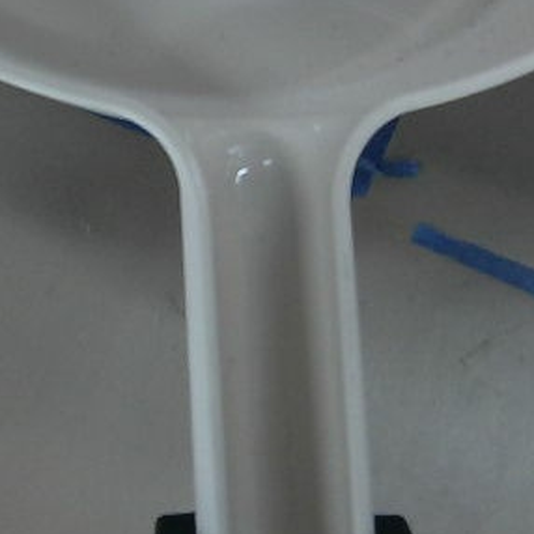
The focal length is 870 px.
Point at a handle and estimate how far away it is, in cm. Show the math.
Location: (266, 200)
Endpoints: (193, 421), (363, 411)
Apparent size = sqrt((363 - 193)^2 + (421 - 411)^2) = 170 px
Physical size: about 2.8 cm
Distance = focal length * physical size / apparent size = 870 * 2.8 / 170 = 14.3 cm
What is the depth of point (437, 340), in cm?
37.2
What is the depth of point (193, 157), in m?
0.147
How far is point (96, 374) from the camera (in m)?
0.378
